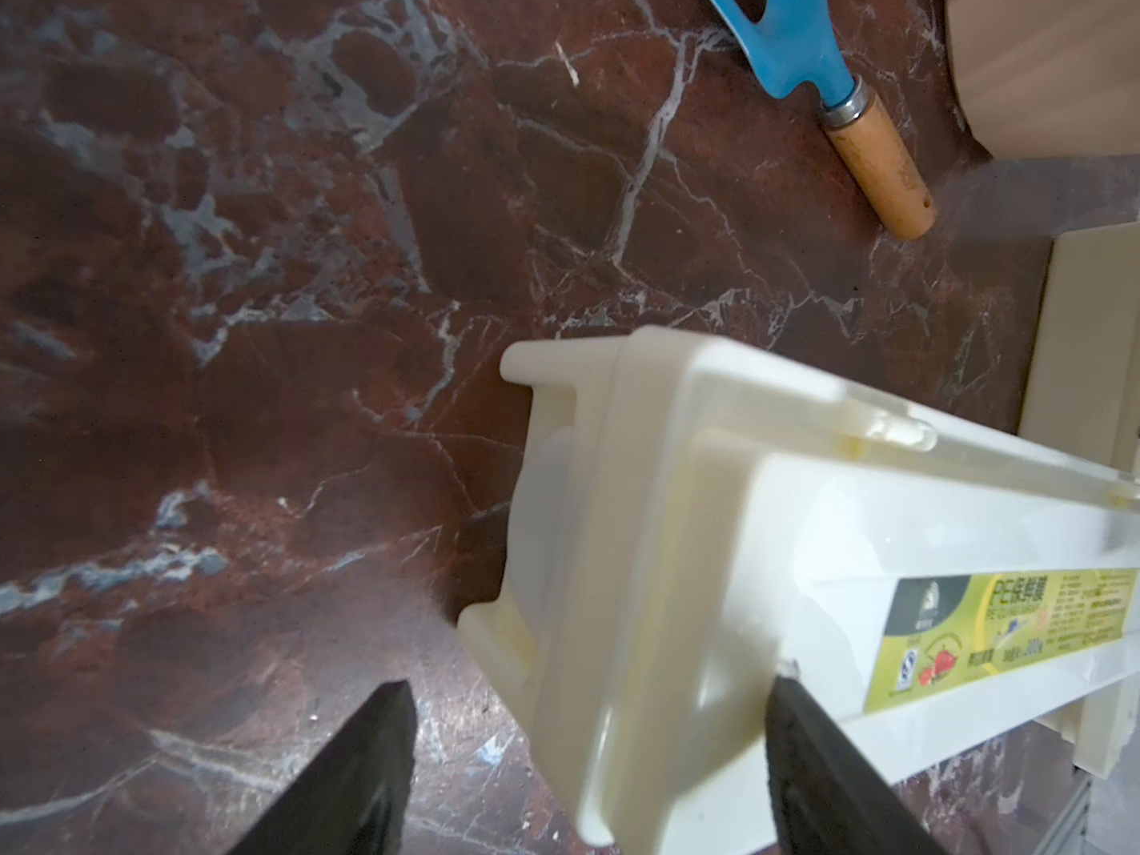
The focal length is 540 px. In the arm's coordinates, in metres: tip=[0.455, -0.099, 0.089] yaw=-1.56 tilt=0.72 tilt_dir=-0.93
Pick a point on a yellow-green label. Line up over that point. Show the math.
Yellow-green label: at (965, 628)
Spot straight below the gripper: (587, 708)
Error right in the image ≈ 0.107 m
Error up in the image ≈ -0.008 m, ignoring height (the point only appears above the landing spot because of the viewpoint)
Image right, in the arm's axes = (cos(yaw), sin(yaw)) = (cos(-1.56), sin(-1.56)) = (0.011, -1.000)
Image up, in the arm's axes = (-sin(yaw), cos(yaw)) = (1.000, 0.011)
Move = error right · image right + error up · image up = 0.107 · (0.011, -1.000) + (-0.008) · (1.000, 0.011) = (-0.007, -0.107) m
Goal = tip + move = (0.455, -0.099) + (-0.007, -0.107) = (0.448, -0.206) m
Distance to move = √((-0.007)² + (-0.107)²) = 0.107 m
Already lined up (within 0.02 m)? 0.107 ≥ 0.02, so no
